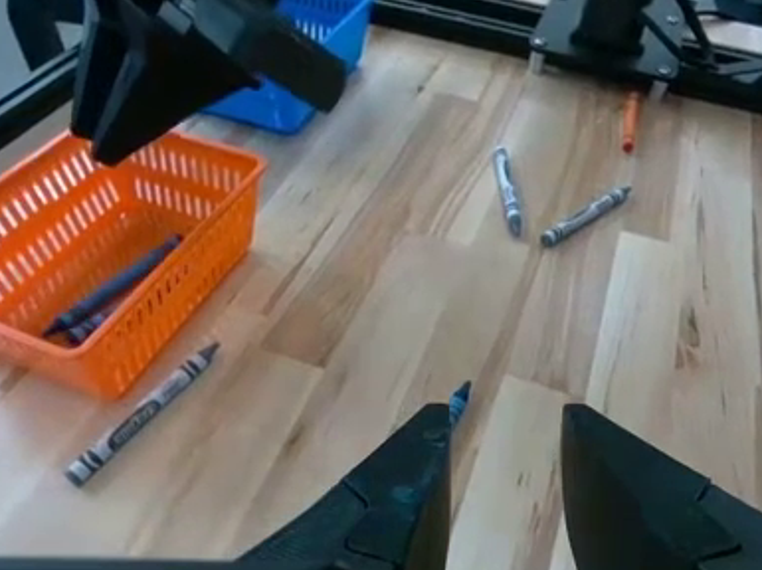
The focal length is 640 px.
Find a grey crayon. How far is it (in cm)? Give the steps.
Location: (113, 442)
Edges: (70, 480), (218, 346)
Apparent size = sqrt((218 - 70)^2 + (480 - 346)^2) = 200 px
Real size ≈ 8.9 cm
Distance = focal length * real size / apparent size = 640 * 8.9 / 200 = 28.5 cm
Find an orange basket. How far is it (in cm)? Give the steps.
Location: (56, 228)
Edges: (8, 172), (183, 323)
Apparent size = sqrt((183 - 8)^2 + (323 - 172)^2) = 231 px
Real size ≈ 11.7 cm
Distance = focal length * real size / apparent size = 640 * 11.7 / 231 = 32.4 cm
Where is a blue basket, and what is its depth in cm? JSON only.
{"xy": [327, 2], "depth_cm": 52.5}
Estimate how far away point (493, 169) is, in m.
0.461
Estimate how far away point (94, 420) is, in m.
0.301
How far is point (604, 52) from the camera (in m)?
0.545
